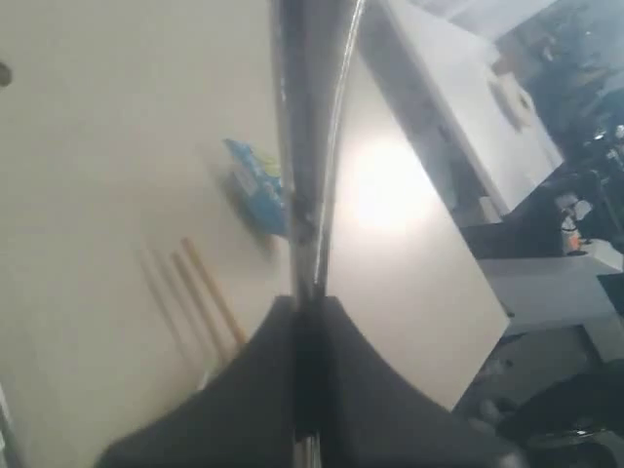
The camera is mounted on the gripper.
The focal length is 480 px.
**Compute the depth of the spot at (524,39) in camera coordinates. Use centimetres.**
Around 283.7 centimeters.

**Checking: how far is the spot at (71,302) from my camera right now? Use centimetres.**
Around 34.4 centimeters.

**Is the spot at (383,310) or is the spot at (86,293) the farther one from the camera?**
The spot at (383,310).

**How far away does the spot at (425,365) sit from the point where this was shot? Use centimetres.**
Around 64.4 centimeters.

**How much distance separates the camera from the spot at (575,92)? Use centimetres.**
Around 283.3 centimeters.

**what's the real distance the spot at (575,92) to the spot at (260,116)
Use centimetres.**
Around 278.6 centimeters.

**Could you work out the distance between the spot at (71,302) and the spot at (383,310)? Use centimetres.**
Around 39.6 centimeters.

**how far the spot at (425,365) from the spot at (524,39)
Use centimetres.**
Around 273.7 centimeters.

